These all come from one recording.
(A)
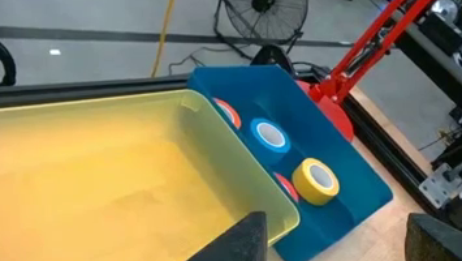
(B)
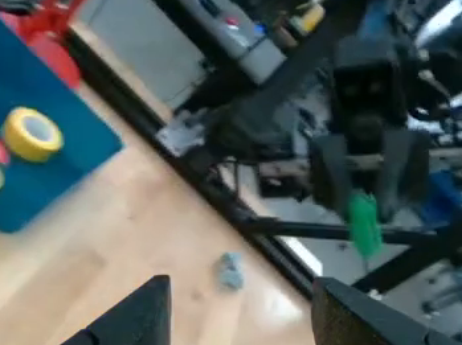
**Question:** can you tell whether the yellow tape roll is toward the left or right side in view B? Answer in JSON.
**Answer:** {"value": "left"}

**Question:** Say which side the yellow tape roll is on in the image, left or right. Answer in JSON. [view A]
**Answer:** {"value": "right"}

